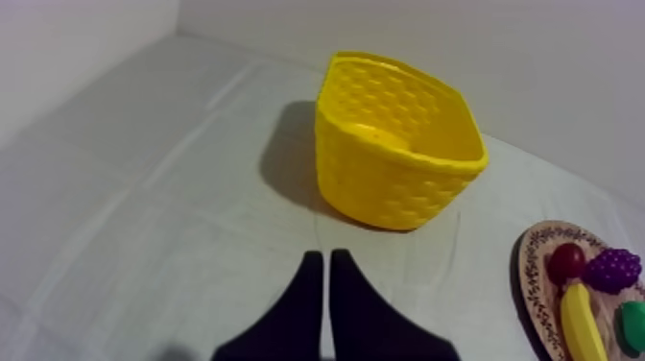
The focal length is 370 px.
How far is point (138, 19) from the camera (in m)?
0.53
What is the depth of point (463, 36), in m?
0.59
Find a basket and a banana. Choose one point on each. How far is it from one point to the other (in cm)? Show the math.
Basket: at (401, 155), depth ≈ 32.7 cm
Banana: at (583, 340), depth ≈ 30.0 cm
Difference across the image ≈ 28.6 cm
Depth difference = 32.7 - 30.0 = 2.7 cm
Straight-line distance = √(difference across the image² + depth difference²) = √(28.6² + 2.7²) = 28.7 cm
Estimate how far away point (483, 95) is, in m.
0.64
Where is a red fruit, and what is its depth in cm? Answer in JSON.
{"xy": [565, 267], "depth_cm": 39.4}
